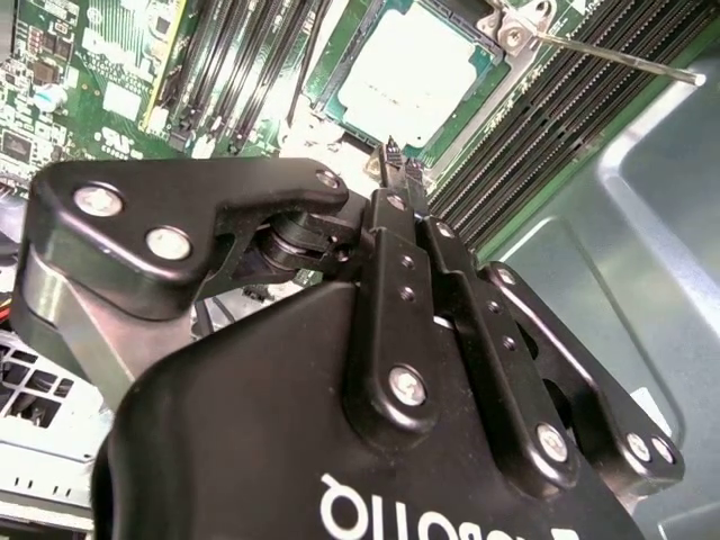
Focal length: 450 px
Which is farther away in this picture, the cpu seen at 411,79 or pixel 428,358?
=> The cpu seen at 411,79
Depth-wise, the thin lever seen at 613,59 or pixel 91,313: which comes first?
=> Pixel 91,313
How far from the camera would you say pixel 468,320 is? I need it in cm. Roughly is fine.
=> 10cm
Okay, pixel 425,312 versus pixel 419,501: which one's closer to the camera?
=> Pixel 419,501
